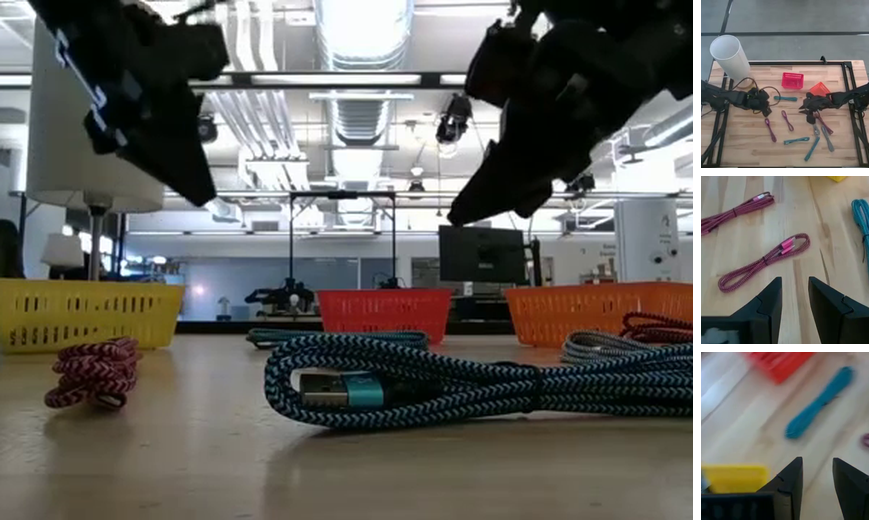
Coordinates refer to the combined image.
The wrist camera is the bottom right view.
With respect to the gripper, is the yellow basket at pixel (716, 474) located on the left or on the right?
Answer:
left
Need depth of the yellow basket at pixel (716, 474) from the camera. Give it in millimeters.
Answer:
184
in my own camera frame should I move up or down so I'm pointing straight at the yellow basket at pixel (716, 474)
Answer:
down
